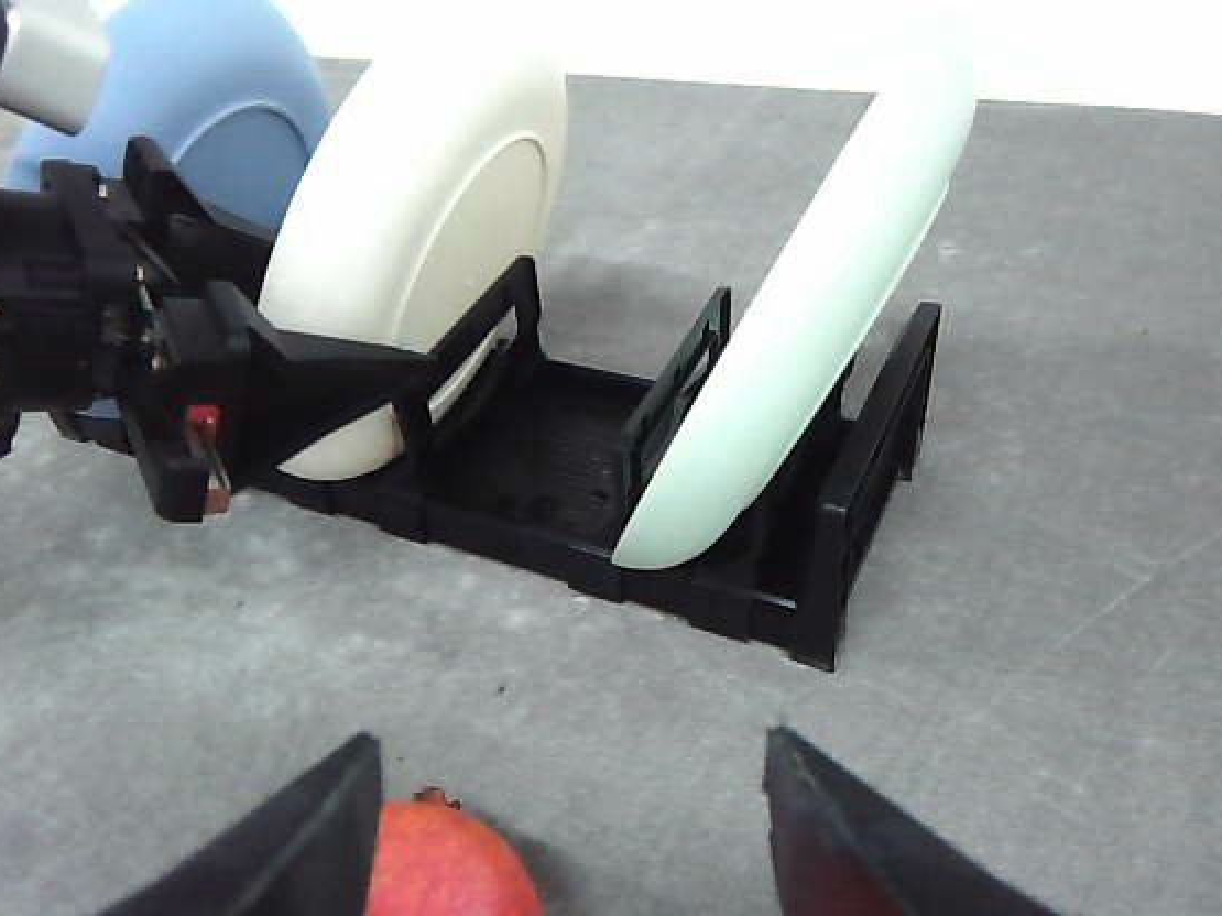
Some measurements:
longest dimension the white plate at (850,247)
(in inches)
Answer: Approx. 6.4in.
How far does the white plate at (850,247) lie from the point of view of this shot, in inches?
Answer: Approx. 9.5in.
